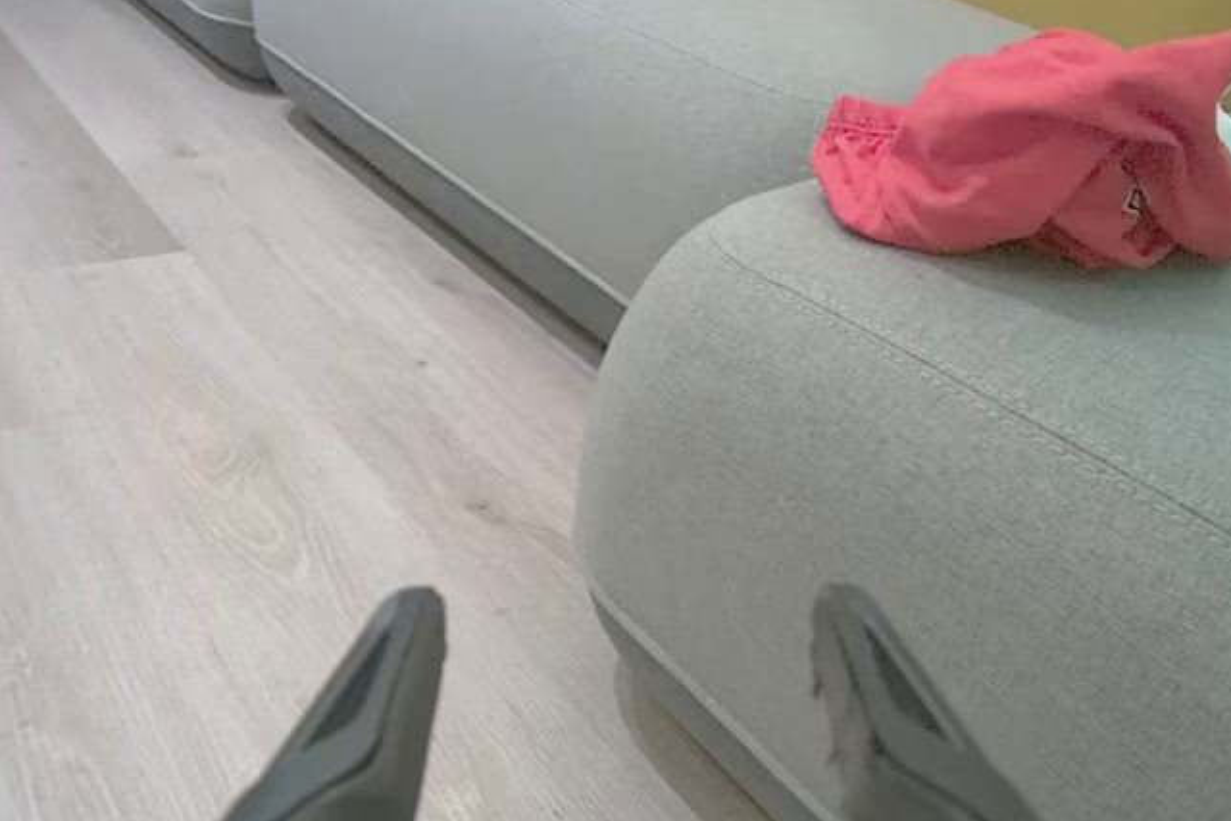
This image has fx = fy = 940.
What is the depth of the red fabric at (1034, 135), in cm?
40.0
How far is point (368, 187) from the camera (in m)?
1.344
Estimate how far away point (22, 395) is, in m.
0.844
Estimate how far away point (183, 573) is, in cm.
70.1
